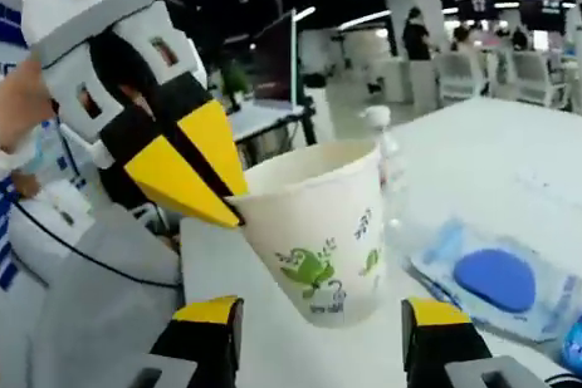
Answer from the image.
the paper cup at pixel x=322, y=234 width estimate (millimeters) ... 57
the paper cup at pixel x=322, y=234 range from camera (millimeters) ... 92
